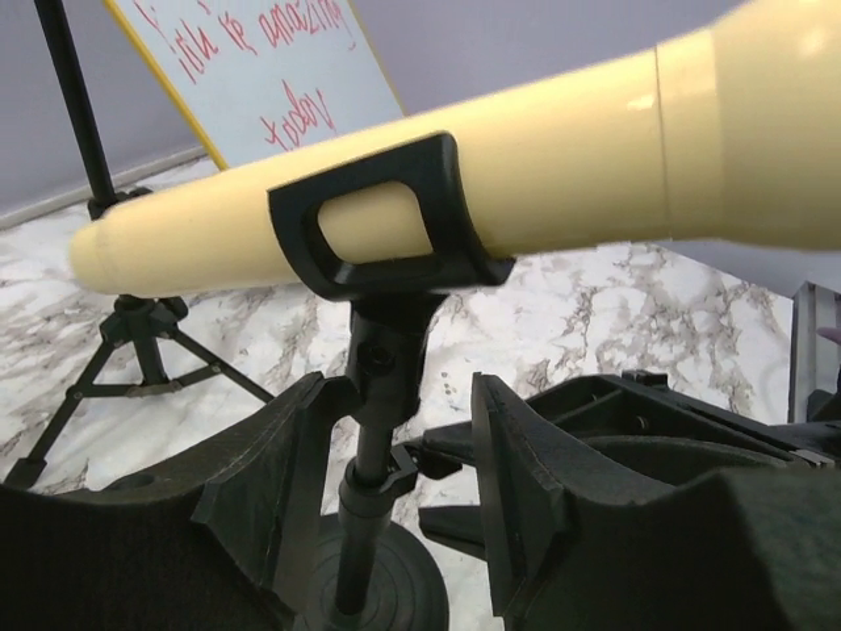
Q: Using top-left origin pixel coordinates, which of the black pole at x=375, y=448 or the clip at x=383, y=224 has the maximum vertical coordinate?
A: the black pole
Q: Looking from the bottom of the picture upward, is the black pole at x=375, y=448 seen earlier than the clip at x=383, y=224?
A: yes
